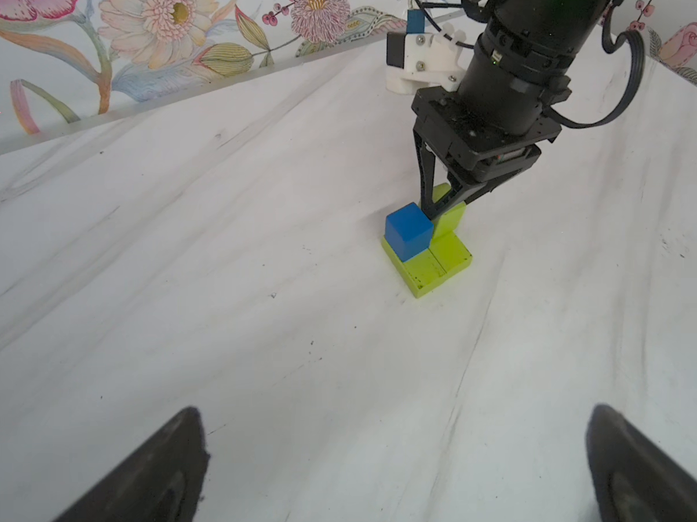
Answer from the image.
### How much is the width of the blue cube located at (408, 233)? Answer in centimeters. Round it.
Probably around 4 centimeters.

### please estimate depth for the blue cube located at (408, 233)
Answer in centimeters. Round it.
Roughly 32 centimeters from the viewpoint.

